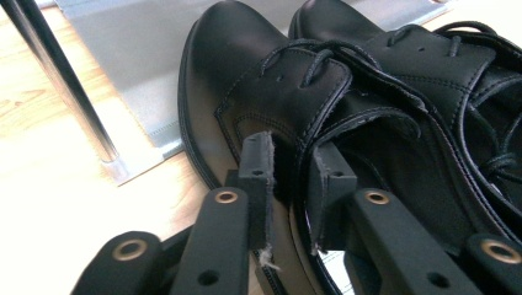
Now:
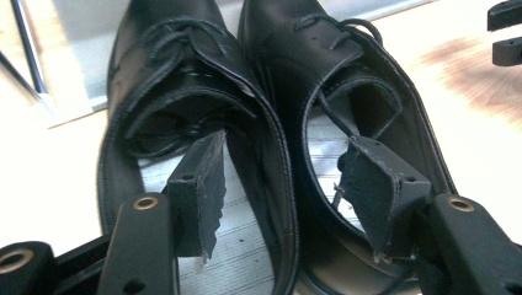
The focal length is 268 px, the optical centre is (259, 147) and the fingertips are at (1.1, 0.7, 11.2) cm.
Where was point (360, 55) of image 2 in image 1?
[495, 56]
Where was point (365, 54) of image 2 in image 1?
[497, 54]
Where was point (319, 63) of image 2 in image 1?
[450, 72]
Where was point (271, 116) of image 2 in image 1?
[443, 132]
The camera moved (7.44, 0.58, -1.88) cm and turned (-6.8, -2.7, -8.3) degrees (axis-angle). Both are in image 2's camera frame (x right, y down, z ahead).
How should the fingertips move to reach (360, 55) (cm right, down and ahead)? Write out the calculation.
In image 1: (495, 56)
Lens distortion: small
With the camera's turn undone = (495, 56) rotated by (6.8, 2.7, 8.3) degrees = (544, 54)
Parallax in x = 544 - 360 = 184 px
Pixels from centre = 544 - 259 = 285 px
Depth = (focal length * move right - pixels from centre * move ahead) / parallax = (268 * 7.44 - 285 * (-1.88)) / 184 = (1993.92 - (-535.8)) / 184 = 2529.72 / 184 = 13.7 cm
Right of the camera = (x - centre x) * depth / focal length = (360 - 259) * 13.7 / 268 = 5.2 cm
Down from the camera = (y - centre y) * depth / focal length = (55 - 147) * 13.7 / 268 = -4.7 cm
Offset = (right, down, depth) - fingertips = (5.2, -4.7, 13.7) - (1.1, 0.7, 11.2) = (4.1, -5.4, 2.5) cm
Between the fingers? no
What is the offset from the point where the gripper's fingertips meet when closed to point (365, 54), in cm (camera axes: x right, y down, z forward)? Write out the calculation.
In image 1: (497, 54)
Lens distortion: small
With the camera's turn undone = (497, 54) rotated by (6.8, 2.7, 8.3) degrees = (546, 52)
Parallax in x = 546 - 365 = 181 px
Pixels from centre = 546 - 259 = 287 px
Depth = (focal length * move right - pixels from centre * move ahead) / parallax = (268 * 7.44 - 287 * (-1.88)) / 181 = (1993.92 - (-539.56)) / 181 = 2533.48 / 181 = 14.0 cm
Right of the camera = (x - centre x) * depth / focal length = (365 - 259) * 14.0 / 268 = 5.5 cm
Down from the camera = (y - centre y) * depth / focal length = (54 - 147) * 14.0 / 268 = -4.9 cm
Offset = (right, down, depth) - fingertips = (5.5, -4.9, 14.0) - (1.1, 0.7, 11.2) = (4.4, -5.6, 2.8) cm
Between the fingers? no
